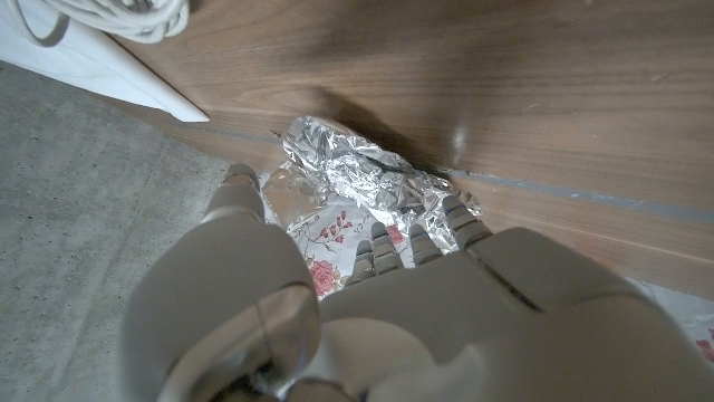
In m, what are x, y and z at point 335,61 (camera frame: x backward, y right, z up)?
(-0.158, -0.010, 0.084)

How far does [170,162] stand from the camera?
2.670 ft

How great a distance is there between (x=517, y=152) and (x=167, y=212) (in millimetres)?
994

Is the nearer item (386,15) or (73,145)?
(386,15)

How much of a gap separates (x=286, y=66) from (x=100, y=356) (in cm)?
107.0

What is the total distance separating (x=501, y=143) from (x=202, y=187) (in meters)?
0.985

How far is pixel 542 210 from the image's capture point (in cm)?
25.3

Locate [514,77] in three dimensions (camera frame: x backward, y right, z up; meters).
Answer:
(-0.119, 0.078, 0.057)

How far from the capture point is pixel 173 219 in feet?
2.809

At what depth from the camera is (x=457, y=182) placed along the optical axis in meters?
0.268

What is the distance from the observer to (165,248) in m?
0.852

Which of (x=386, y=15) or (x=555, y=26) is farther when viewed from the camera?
(x=386, y=15)

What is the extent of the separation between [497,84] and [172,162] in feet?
3.160

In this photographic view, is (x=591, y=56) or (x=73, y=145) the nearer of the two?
(x=591, y=56)

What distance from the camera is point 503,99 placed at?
0.135 m

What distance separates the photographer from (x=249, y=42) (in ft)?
0.564

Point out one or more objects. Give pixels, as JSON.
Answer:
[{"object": "foil", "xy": [356, 169]}]

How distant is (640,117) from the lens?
114mm
